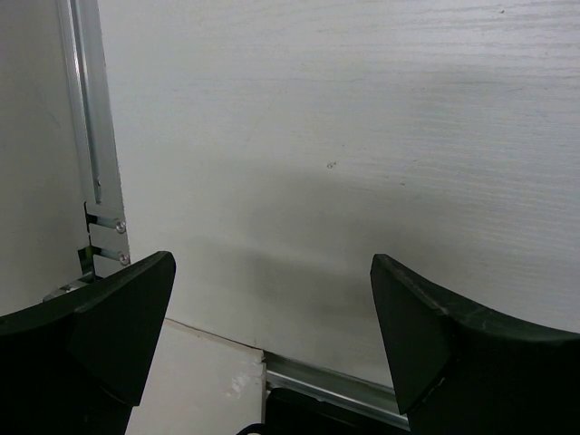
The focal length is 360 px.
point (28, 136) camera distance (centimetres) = 29
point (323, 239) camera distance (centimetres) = 20
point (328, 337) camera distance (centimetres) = 22
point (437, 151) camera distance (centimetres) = 17
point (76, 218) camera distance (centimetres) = 32
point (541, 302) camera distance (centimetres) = 17
